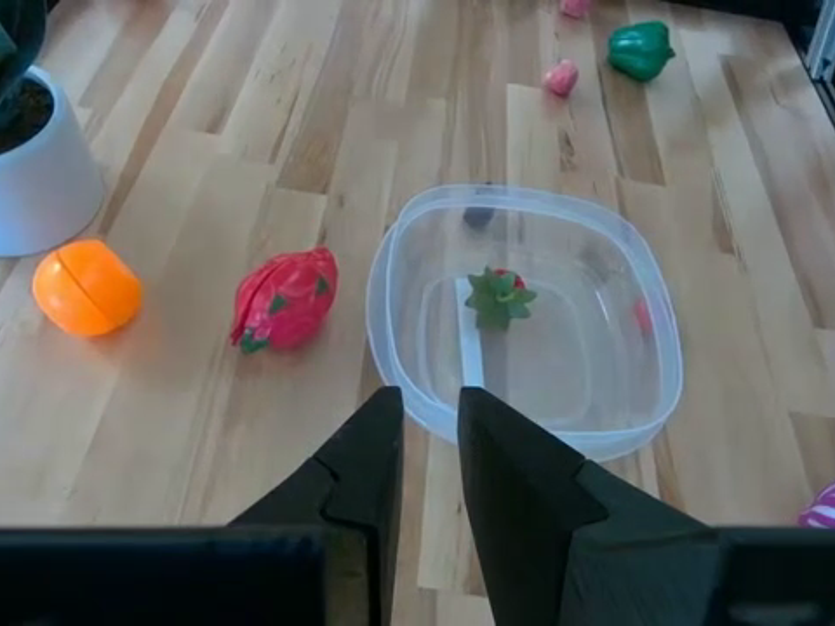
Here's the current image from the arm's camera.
- How far forward along the tool axis does the red dragon fruit at (286,294) sit relative to the gripper's fingertips? A rough figure will do.
- ~191 millimetres
- Should the TCP slide left or right to align with the red dragon fruit at (286,294)?
- left
